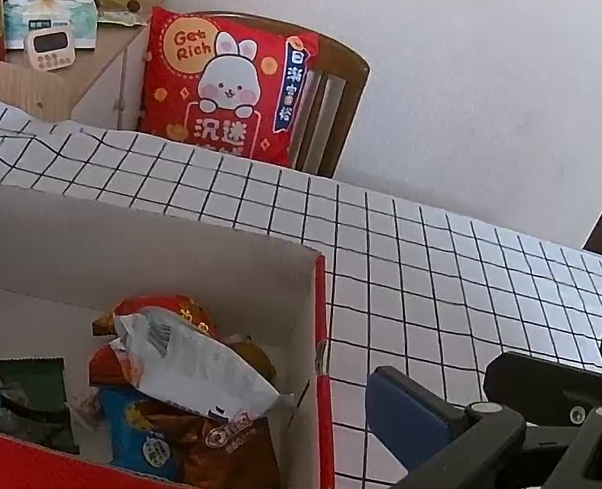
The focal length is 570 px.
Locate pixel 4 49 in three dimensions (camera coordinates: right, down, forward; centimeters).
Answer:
(-41.8, -28.7, 71.3)

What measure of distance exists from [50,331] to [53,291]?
0.131ft

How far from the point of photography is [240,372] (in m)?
0.341

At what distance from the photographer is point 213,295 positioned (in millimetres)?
467

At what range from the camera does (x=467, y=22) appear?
1231mm

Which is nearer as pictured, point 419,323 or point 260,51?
point 419,323

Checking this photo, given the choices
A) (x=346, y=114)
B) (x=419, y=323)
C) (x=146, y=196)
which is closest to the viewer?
(x=419, y=323)

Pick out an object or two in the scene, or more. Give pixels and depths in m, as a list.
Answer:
- table (496, 262): 0.709 m
- box (316, 308): 0.403 m

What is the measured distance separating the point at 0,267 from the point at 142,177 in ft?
0.811

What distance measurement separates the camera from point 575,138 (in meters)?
1.392

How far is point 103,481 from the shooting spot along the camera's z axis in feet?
0.864

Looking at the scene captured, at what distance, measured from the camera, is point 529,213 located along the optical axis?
1.525m

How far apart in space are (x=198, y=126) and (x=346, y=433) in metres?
0.868

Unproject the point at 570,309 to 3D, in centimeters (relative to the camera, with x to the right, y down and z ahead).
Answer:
(34.9, 8.2, 67.3)

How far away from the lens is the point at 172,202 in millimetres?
633

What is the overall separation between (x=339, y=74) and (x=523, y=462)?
1.209 meters

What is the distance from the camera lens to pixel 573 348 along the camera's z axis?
0.614m

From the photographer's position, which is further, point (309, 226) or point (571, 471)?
point (309, 226)
